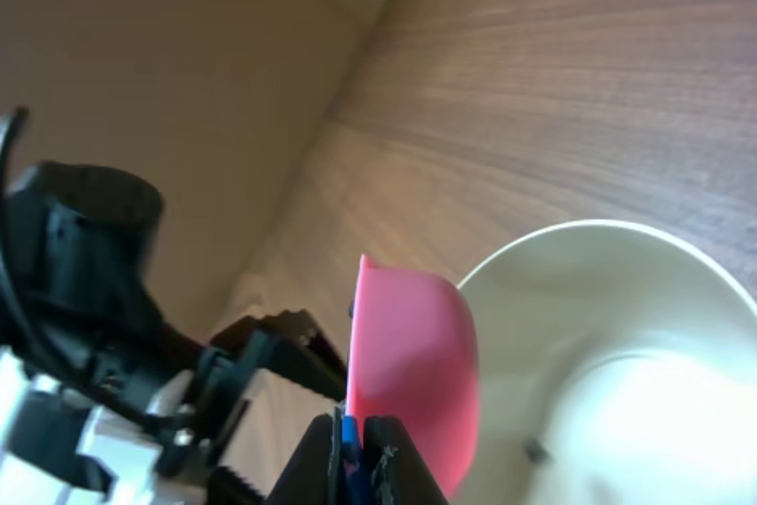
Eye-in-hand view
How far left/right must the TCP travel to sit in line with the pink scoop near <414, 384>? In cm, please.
right by 1.2 cm
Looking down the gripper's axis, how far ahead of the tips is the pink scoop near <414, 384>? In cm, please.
2.2 cm
